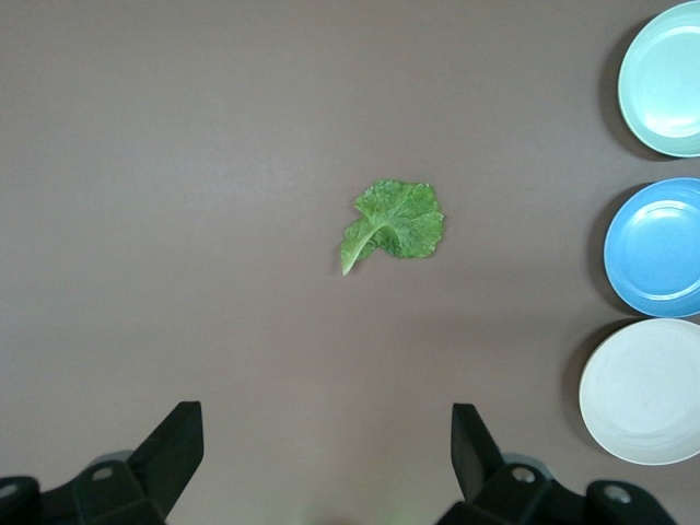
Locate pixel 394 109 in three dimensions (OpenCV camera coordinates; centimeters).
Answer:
(5.8, -22.4, 60.3)

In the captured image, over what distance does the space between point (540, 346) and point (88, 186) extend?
72.5 cm

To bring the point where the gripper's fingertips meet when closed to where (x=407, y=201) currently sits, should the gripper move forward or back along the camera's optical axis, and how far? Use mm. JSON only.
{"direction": "forward", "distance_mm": 443}

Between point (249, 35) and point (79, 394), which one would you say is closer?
point (249, 35)

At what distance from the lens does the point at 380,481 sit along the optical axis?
677 mm

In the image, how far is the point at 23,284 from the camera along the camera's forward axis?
65.9 cm

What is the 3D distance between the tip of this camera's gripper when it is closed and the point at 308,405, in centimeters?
52.8

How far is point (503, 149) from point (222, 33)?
1.423 feet

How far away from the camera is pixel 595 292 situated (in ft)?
2.049

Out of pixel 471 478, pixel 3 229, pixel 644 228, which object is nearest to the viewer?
pixel 471 478

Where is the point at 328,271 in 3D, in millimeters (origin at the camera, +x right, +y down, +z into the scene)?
(-37, 7, 637)

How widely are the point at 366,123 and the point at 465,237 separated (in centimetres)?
21.9

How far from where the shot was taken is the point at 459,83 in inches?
23.42

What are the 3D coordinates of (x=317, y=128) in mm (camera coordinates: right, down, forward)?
(-52, -200, 611)

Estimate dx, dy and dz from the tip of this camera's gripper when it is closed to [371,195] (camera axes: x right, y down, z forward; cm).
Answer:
(3.6, -16.7, 45.1)

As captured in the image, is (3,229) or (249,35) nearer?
(249,35)

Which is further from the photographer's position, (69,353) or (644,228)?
(69,353)

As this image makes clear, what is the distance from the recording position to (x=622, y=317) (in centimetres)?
62.8

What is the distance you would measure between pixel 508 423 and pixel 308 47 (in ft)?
2.083

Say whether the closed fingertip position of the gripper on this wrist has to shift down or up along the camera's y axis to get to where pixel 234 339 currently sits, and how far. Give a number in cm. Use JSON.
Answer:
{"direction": "down", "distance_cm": 5.0}

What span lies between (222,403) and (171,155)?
1.275 feet

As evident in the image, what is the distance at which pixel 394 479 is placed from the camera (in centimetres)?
67.5

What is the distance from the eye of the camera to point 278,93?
606 millimetres

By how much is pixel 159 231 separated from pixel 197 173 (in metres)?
0.107

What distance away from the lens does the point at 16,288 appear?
0.660 meters

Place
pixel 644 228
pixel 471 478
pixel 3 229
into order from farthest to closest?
1. pixel 3 229
2. pixel 644 228
3. pixel 471 478

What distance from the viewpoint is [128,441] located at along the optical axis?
0.686 meters
